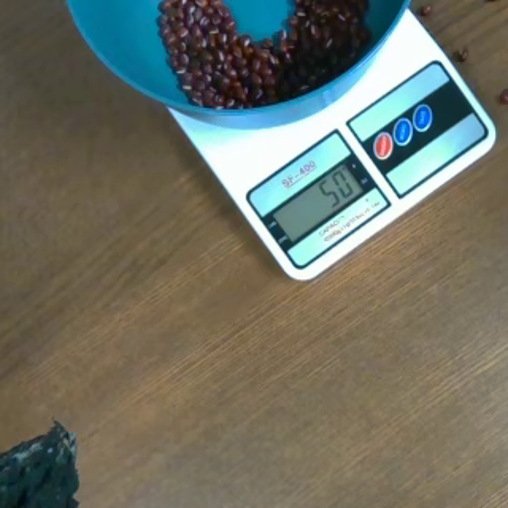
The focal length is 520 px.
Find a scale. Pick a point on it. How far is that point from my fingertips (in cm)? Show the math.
Where the fingertips would meet: pixel (317, 469), depth ≈ 9.5 cm
Scale: pixel (324, 175), depth ≈ 30.5 cm
Forward = object depth − fingertip depth = 30.5 − 9.5 = 21.0 cm
Right of the fingertips ≈ 0.2 cm
Down from the fingertips ≈ -10.0 cm
Straight-line distance = √(forward² + right² + down²) = √(21.0² + 0.2² + (-10.0)²) = 23.3 cm
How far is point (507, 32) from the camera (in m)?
0.330
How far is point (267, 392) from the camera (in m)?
0.314
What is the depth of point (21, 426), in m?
0.317
